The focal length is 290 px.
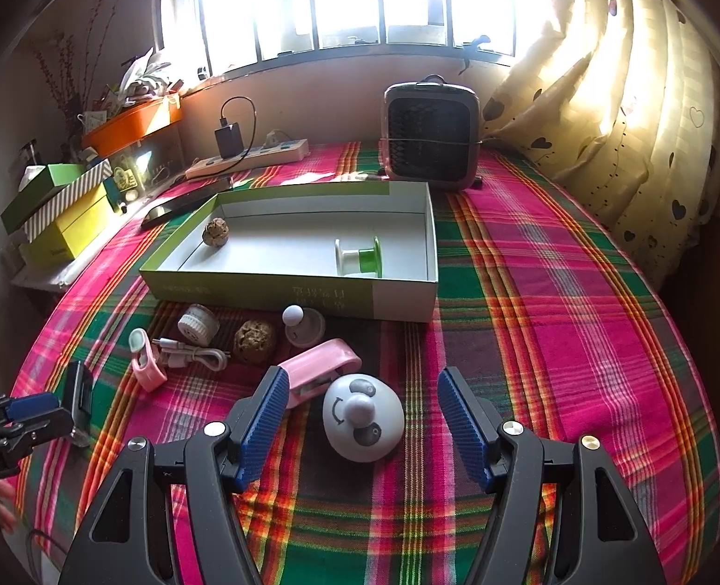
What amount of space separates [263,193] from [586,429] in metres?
0.34

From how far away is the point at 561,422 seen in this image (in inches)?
4.65

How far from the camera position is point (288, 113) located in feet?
1.72

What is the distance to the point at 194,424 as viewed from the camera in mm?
134

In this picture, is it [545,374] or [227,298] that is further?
[227,298]

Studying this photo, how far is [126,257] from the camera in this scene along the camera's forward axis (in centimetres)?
28.7

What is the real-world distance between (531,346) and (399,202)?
0.18 m

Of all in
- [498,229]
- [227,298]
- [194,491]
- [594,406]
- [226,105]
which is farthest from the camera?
[226,105]

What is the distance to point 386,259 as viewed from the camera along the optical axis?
22.5 cm

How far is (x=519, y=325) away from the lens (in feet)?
0.56

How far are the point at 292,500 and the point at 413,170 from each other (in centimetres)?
32.7

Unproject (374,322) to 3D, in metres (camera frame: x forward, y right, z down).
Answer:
(0.183, 0.009, 0.019)

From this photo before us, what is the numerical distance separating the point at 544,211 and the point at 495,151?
269 millimetres

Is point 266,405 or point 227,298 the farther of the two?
point 227,298

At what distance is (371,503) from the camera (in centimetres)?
10.4

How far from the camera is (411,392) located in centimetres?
14.6

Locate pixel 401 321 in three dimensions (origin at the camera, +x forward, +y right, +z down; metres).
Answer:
(0.182, 0.026, 0.018)

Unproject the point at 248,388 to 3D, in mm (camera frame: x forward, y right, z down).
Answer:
(152, -65, 56)

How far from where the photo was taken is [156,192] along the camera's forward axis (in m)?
0.49

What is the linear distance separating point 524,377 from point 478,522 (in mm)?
87

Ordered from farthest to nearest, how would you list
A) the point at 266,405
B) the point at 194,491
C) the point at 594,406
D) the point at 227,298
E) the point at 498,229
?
the point at 498,229, the point at 227,298, the point at 594,406, the point at 266,405, the point at 194,491

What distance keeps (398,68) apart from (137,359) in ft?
2.00

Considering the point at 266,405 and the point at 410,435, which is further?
the point at 410,435
